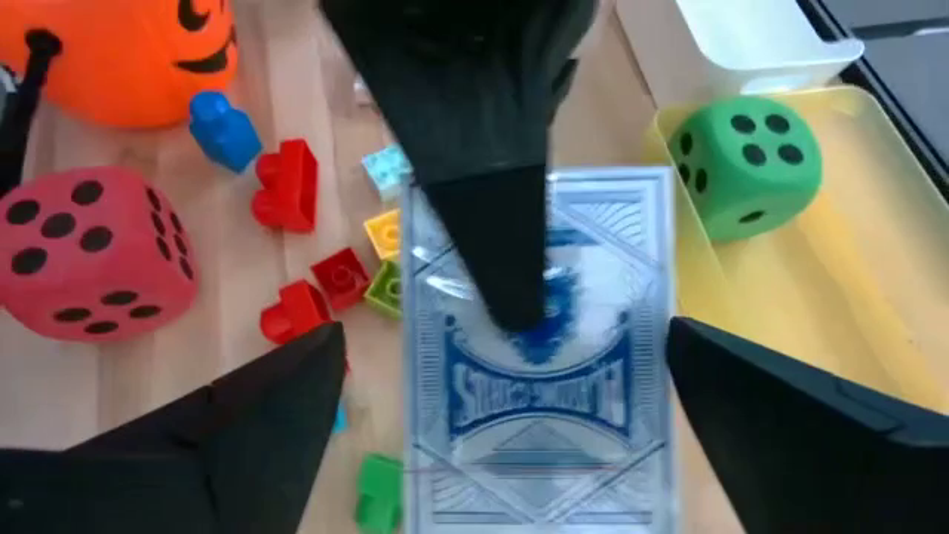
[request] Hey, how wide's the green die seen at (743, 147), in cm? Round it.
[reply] About 9 cm.
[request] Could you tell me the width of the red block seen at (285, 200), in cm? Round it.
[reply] About 4 cm.
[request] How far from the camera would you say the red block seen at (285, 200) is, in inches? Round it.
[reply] About 13 in.
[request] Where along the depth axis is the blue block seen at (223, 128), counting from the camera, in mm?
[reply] About 339 mm.
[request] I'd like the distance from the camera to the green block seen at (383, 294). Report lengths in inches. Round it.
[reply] About 13 in.
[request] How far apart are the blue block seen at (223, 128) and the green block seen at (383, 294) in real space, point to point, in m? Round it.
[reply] About 0.16 m.
